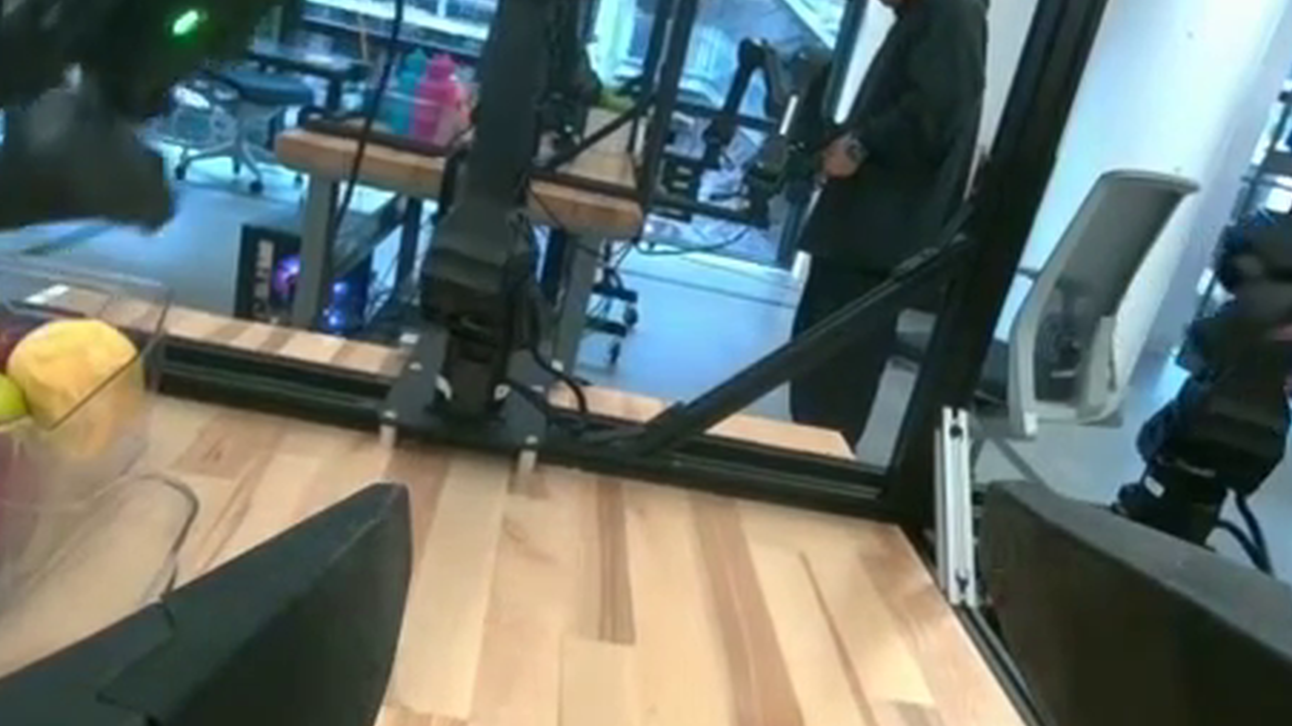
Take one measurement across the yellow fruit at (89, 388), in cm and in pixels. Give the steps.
Real size ≈ 7.9 cm
Edges: (42, 326), (125, 436)
Size in the image = √((125 - 42)² + (436 - 326)²) = 138 px
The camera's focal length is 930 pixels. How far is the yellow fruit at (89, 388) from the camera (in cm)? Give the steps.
Depth = focal length · real size / size in the image = 930 · 7.9 / 138 = 53.2 cm
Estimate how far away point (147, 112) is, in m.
0.386
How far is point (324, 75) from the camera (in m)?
4.130
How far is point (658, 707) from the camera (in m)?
0.482
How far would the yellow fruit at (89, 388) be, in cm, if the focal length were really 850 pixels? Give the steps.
Depth = focal length · real size / size in the image = 850 · 7.9 / 138 = 48.7 cm
